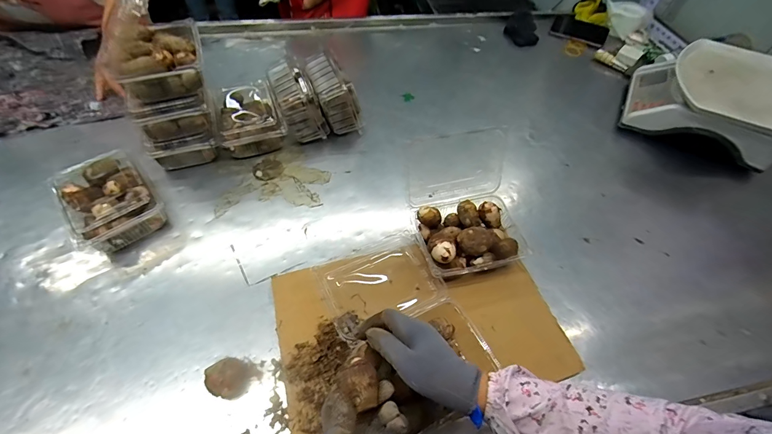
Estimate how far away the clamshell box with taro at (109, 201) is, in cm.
61.0
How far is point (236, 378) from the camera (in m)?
0.452
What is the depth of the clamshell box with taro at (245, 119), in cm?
75.6
